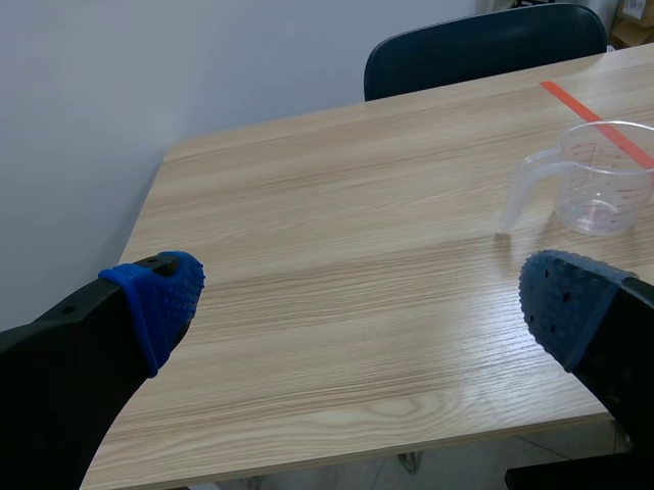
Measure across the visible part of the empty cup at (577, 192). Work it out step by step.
Real span ≈ 10.6 cm
Edge pixels: (576, 230), (579, 125)
Apparent span = √((579 − 576)² + (230 − 125)²) = 105 px
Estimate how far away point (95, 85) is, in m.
0.58
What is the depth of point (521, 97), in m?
0.64
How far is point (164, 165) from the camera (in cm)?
67.0
